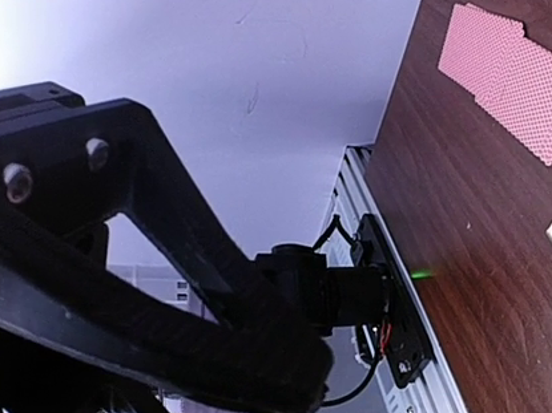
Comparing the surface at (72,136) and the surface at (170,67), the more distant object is the surface at (170,67).
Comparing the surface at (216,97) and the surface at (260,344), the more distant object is the surface at (216,97).
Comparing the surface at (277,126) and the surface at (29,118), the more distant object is the surface at (277,126).
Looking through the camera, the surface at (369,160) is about 53 centimetres away.
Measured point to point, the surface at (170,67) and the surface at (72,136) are 45 centimetres apart.
